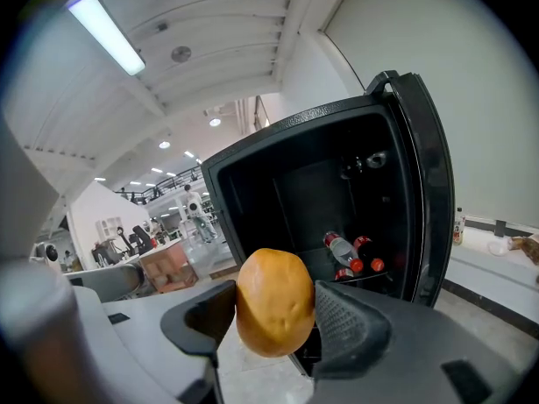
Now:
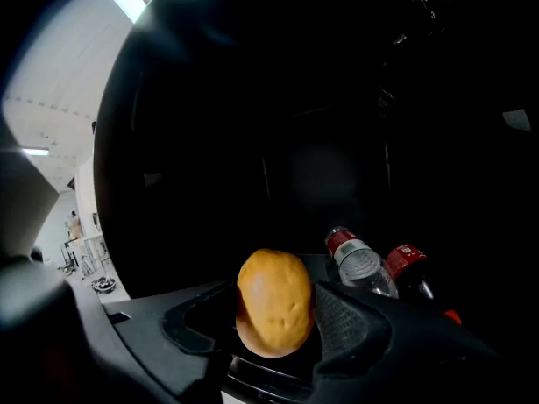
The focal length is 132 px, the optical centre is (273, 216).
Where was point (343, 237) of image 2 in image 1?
[332, 236]
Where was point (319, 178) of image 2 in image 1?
[314, 206]
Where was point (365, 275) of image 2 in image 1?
[345, 253]
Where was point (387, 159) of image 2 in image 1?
[351, 190]
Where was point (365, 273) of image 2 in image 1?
[345, 252]
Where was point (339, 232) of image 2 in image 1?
[330, 234]
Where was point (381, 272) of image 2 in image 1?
[352, 251]
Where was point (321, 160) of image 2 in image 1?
[314, 196]
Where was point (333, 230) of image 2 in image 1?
[326, 234]
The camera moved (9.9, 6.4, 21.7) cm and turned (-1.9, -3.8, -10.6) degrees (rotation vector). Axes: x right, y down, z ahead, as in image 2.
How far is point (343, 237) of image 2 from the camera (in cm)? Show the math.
Same point in image 1: (332, 236)
Lens distortion: small
Corrected for the turn = (332, 236) rotated by (1.9, 3.8, 10.6) degrees = (338, 244)
Parallax in y = 244 - 237 = 7 px, too small to triangulate
Depth by eye ≈ 22.5 cm
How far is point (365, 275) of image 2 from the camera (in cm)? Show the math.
Same point in image 1: (345, 253)
Lens distortion: too large to triangulate
Depth by eye ≈ 14.9 cm
